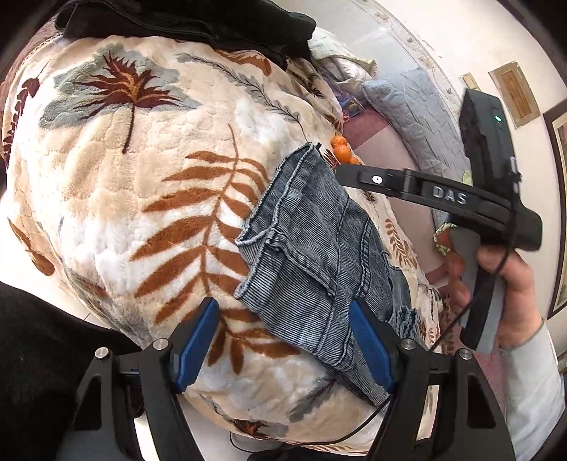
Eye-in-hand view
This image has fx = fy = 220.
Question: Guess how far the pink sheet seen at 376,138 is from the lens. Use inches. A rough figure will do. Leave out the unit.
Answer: 25

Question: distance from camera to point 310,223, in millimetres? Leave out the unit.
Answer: 167

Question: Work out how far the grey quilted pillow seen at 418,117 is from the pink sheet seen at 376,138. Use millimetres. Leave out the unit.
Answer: 185

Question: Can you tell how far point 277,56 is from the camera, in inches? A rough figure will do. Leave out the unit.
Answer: 15

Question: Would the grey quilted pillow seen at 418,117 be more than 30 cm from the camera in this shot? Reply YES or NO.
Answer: YES.

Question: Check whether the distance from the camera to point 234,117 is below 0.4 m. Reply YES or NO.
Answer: YES.

